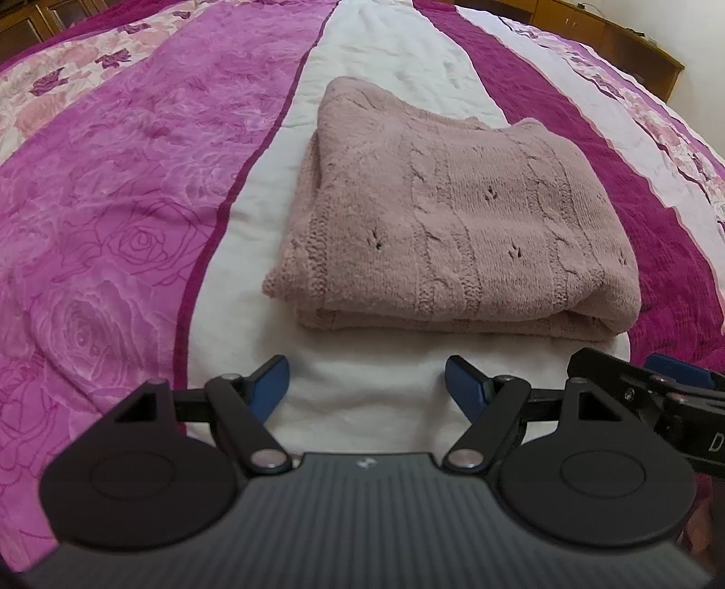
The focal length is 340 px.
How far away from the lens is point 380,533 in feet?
0.139

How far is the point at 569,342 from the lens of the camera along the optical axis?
0.608 feet

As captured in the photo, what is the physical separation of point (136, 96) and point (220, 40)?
0.243m

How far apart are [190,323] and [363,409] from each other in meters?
0.099

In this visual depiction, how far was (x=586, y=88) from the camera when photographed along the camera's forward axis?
54.6 centimetres

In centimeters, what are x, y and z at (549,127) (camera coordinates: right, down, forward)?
(25.9, -21.9, 39.4)

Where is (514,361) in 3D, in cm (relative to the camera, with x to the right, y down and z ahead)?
(8.4, 4.6, 17.6)

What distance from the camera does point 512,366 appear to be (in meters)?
0.174

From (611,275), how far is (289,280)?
168 mm

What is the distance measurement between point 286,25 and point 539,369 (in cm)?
81.0

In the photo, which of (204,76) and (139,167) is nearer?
(139,167)

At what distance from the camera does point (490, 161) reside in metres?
0.202

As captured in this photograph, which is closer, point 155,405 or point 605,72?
point 155,405

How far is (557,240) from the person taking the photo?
0.171m

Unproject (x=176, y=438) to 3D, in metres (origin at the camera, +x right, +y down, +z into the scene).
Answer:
(-0.042, 0.035, 0.059)

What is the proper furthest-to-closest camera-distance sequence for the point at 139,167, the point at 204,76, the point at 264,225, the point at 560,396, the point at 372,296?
1. the point at 204,76
2. the point at 139,167
3. the point at 264,225
4. the point at 372,296
5. the point at 560,396

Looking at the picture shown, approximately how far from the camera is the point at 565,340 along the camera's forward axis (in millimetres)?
186

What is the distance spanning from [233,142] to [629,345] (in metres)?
0.373

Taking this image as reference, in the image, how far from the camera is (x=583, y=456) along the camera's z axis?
0.053 metres

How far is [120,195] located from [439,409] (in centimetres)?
27.1

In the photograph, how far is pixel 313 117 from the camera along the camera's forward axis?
0.322 meters

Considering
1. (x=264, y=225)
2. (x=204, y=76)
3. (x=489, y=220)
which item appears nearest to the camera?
(x=489, y=220)
